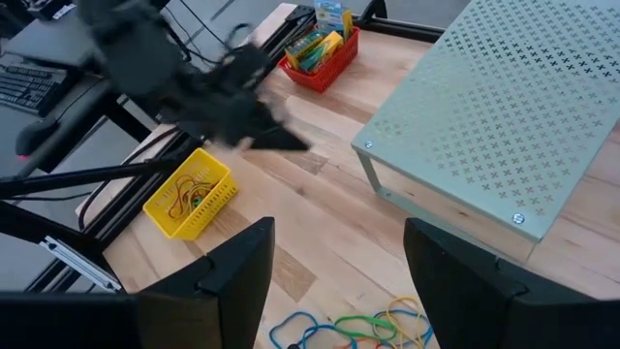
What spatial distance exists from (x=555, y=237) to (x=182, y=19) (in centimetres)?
355.5

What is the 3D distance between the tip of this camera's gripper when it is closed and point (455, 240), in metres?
0.04

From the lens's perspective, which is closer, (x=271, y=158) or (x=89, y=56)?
(x=271, y=158)

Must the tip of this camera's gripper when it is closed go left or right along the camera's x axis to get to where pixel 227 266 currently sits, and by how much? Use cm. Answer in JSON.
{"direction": "left", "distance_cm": 2.9}

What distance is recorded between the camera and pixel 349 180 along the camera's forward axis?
52.4cm

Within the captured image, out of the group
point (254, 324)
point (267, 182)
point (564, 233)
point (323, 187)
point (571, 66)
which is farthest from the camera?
point (267, 182)

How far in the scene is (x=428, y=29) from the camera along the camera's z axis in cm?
63.1

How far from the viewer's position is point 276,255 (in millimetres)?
497

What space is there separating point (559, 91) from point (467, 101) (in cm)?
8.7

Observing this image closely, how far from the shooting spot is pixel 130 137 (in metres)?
1.59

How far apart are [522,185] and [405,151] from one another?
0.383ft

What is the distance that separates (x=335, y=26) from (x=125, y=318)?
66.8 cm

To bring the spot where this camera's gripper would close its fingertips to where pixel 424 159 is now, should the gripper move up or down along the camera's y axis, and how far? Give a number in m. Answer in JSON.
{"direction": "up", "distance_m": 0.037}

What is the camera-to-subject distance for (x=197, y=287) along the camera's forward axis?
0.06 meters

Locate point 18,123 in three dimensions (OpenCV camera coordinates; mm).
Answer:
(-848, -154, 907)

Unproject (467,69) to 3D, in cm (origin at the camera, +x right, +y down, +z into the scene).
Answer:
(19.4, -13.2, 38.5)

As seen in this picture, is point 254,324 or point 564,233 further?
point 564,233

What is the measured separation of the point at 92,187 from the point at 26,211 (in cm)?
23.5

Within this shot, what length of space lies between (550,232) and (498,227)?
5.7 cm

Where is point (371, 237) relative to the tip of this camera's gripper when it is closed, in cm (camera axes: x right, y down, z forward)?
(7.9, 7.0, 35.2)

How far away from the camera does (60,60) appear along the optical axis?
86.7 centimetres

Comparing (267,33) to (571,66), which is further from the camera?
(267,33)

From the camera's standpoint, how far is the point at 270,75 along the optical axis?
743mm

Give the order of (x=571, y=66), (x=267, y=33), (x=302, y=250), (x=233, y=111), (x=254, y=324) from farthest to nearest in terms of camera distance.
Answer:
(x=267, y=33) > (x=302, y=250) > (x=571, y=66) > (x=233, y=111) > (x=254, y=324)

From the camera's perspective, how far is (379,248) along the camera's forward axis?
0.45 metres

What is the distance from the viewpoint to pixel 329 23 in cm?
62.7

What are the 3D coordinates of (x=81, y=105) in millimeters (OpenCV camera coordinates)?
(-624, -195, 851)
